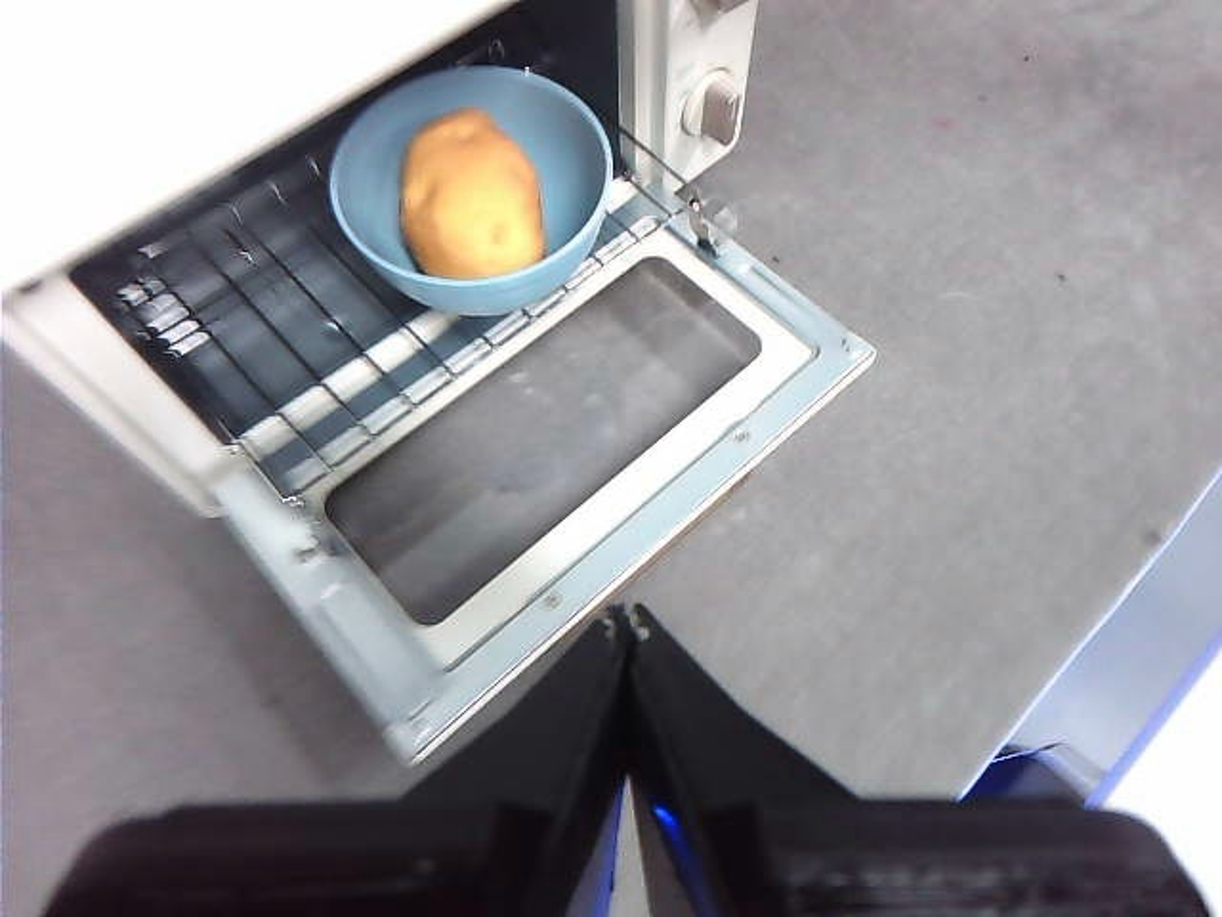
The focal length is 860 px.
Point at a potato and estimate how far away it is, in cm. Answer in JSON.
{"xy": [468, 193], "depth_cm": 39.4}
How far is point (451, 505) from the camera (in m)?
0.455
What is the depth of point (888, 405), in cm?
47.5
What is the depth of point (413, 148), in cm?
40.9
